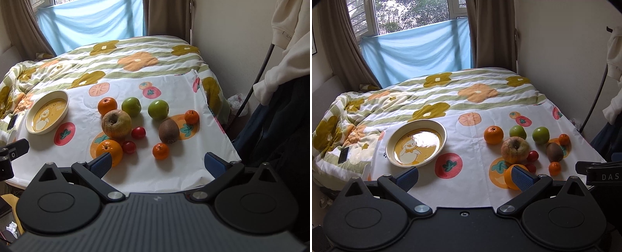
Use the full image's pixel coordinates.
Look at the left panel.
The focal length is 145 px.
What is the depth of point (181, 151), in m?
0.328
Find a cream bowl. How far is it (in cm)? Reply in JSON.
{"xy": [47, 114], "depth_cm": 40.7}
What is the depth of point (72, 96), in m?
0.468
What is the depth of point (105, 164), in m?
0.112
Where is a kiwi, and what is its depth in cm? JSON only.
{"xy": [169, 131], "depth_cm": 32.6}
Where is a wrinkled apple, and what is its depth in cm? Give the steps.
Position in the image: (116, 124)
Edge pixels: (106, 113), (127, 135)
Size in pixels = √((127 − 106)² + (135 − 113)²) = 30 px
True size ≈ 7.1 cm
Depth = focal length × true size / size in pixels = 145 × 7.1 / 30 = 34.3 cm
